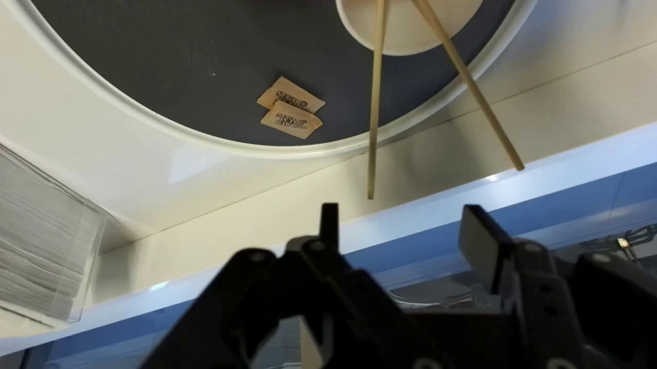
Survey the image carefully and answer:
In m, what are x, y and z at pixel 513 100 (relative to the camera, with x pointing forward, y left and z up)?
(0.483, -0.233, 0.110)

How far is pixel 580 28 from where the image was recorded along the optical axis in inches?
15.97

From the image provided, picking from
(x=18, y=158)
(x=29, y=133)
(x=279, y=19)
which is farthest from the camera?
(x=18, y=158)

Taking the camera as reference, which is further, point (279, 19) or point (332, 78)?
point (332, 78)

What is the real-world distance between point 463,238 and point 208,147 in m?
0.372

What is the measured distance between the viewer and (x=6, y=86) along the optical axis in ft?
1.316

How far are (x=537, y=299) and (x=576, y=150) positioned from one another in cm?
41.0

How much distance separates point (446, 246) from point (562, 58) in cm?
33.1

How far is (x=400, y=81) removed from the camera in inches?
16.51

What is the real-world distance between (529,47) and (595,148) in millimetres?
136

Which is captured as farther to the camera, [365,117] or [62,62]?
[365,117]

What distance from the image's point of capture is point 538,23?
1.292 feet

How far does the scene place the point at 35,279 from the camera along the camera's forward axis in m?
0.487

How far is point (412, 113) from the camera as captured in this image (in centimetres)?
46.0

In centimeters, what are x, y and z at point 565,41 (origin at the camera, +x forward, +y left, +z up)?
(41.9, -26.0, 16.1)

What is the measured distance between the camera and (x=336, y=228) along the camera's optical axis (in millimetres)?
140

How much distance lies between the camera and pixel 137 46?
354 mm

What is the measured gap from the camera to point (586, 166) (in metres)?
0.456

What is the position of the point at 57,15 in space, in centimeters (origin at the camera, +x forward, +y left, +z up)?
(32.3, 23.5, 14.6)

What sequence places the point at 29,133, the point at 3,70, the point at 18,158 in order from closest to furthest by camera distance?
the point at 3,70 < the point at 29,133 < the point at 18,158

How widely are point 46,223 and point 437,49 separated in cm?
55.3

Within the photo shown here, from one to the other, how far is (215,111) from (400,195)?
0.834ft

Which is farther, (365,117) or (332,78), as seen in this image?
(365,117)
